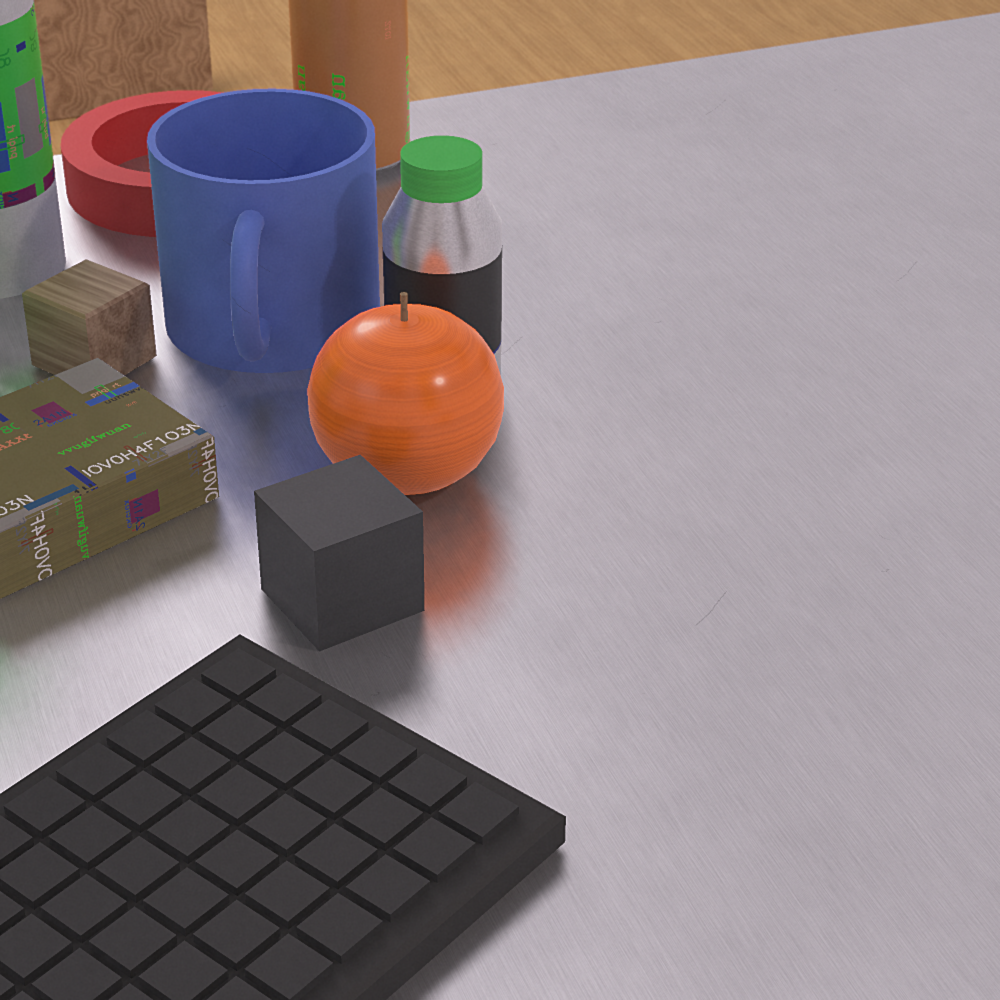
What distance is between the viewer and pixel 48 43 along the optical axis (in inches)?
126.27

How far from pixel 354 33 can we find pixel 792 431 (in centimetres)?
28.3

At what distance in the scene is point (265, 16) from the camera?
3.65 m

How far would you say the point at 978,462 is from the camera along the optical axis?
758 millimetres

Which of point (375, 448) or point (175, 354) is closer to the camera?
point (375, 448)

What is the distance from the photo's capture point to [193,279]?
0.79 meters

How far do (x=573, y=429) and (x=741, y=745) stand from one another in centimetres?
18.4

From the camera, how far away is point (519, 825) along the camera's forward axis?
0.58 m

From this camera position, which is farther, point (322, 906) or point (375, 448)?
point (375, 448)

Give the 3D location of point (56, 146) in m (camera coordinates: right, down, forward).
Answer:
(-0.686, -0.547, 3.204)

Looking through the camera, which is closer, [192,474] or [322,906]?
[322,906]

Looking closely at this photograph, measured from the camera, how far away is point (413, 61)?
3.49m

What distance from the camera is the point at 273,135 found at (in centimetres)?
84.1

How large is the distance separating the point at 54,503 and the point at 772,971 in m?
0.28

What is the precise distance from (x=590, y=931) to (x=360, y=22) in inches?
18.90

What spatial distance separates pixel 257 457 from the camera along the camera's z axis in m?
0.76

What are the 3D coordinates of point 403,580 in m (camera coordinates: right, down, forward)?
(-0.031, 0.026, 0.670)
